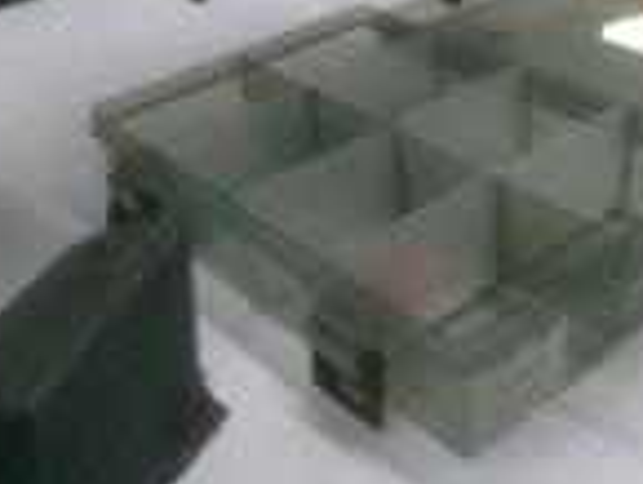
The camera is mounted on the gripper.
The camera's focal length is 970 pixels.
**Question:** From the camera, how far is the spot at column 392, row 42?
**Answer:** 40.8 cm

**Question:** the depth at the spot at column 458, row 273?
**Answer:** 29.0 cm

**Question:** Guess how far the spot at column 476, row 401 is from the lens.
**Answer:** 23.7 cm

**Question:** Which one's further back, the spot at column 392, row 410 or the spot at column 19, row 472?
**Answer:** the spot at column 392, row 410

